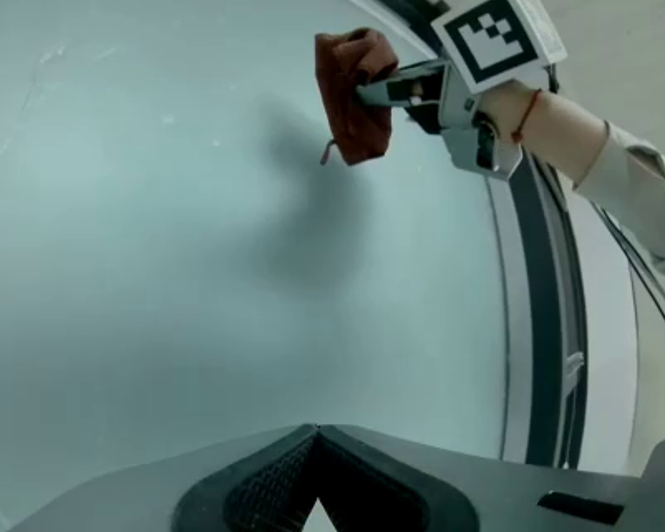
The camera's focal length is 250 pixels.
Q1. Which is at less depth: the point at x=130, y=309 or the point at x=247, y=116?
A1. The point at x=130, y=309.

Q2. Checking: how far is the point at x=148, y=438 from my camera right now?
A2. 12.3 cm.

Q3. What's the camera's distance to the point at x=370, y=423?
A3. 23.4 cm.

